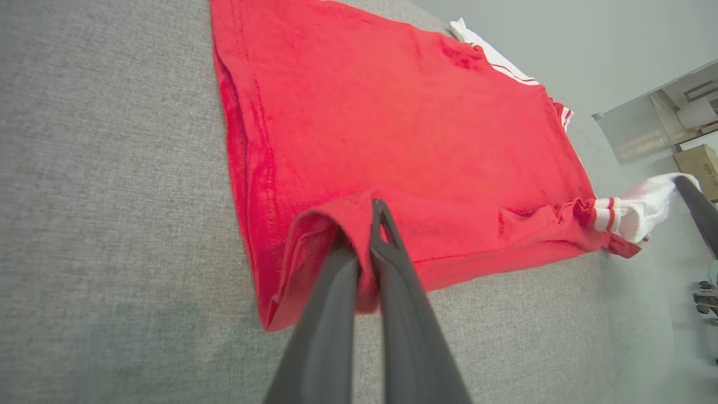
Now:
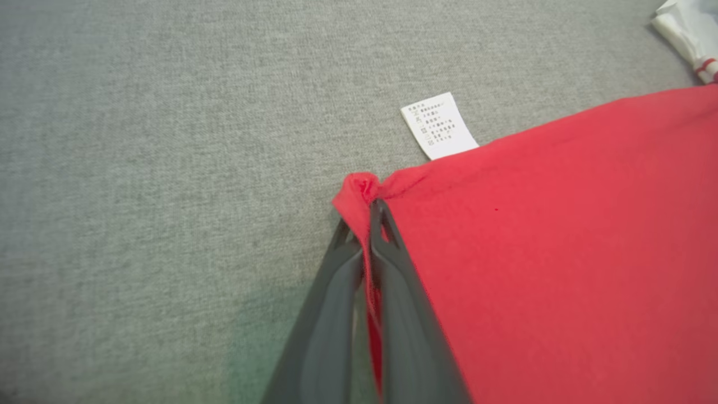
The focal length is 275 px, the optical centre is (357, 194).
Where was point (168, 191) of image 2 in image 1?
[111, 44]
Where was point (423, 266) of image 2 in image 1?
[278, 156]
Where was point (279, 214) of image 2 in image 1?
[189, 90]
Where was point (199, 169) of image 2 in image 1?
[140, 42]
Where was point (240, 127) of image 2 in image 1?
[182, 30]
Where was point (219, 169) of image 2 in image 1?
[155, 47]
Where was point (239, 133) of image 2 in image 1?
[179, 33]
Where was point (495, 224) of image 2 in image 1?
[336, 154]
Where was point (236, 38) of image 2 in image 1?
out of view
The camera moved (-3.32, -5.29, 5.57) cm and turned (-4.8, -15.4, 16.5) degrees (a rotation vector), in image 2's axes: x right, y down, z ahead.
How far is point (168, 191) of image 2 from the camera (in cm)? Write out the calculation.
Same point in image 1: (111, 44)
Lens distortion: too large to triangulate
Estimated depth ≈ 10.1 cm
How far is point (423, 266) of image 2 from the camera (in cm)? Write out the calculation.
Same point in image 1: (278, 156)
Lens distortion: small
Without the rotation = (278, 156) rotated by (4.8, 15.4, -16.5) degrees = (342, 148)
Parallax in y = 148 - 266 = -118 px
Pixels from centre = 148 - 194 = -46 px
Depth = (focal length · move down - pixels from centre · move ahead) / parallax = (275 · (-5.29) - (-46) · 5.57) / (-118) = (-1454.75 - (-256.22)) / (-118) = -1198.53 / (-118) = 10.2 cm
